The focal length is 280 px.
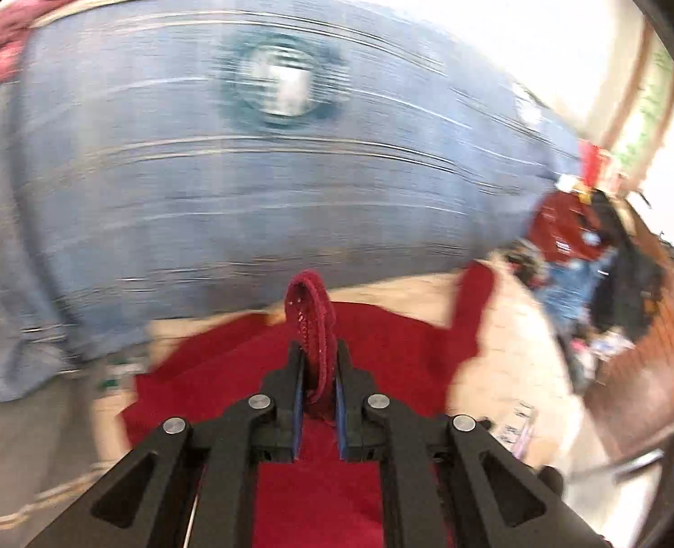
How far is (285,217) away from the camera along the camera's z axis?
1.125ft

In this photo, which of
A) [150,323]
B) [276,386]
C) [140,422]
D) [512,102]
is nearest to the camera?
[276,386]

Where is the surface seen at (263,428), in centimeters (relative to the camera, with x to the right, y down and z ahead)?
(-2.0, 4.3, 6.7)

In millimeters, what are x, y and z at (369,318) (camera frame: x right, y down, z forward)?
(48, 66, 412)

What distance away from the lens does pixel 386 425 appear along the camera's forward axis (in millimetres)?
65

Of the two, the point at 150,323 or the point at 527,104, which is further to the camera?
the point at 527,104

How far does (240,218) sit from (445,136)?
1.119 feet

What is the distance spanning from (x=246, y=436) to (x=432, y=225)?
1.567 ft

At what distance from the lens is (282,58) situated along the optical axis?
0.241 metres

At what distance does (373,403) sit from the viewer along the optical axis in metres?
0.073

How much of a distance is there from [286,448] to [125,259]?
31.2cm

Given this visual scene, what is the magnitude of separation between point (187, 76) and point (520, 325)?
2.302 feet

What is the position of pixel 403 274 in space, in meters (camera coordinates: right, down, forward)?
(0.126, 0.001, 0.514)

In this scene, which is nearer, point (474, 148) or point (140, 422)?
point (140, 422)

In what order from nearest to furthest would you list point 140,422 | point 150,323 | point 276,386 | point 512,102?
point 276,386
point 140,422
point 150,323
point 512,102

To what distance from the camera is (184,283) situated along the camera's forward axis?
0.311 meters

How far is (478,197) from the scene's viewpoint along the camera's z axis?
19.52 inches

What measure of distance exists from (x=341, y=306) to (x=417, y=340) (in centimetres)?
12.9

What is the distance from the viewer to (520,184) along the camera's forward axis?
561 mm

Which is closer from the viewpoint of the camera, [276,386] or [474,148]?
[276,386]

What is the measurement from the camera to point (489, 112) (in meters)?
0.403

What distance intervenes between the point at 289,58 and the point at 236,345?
0.361m

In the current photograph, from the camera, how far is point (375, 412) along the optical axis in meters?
0.069
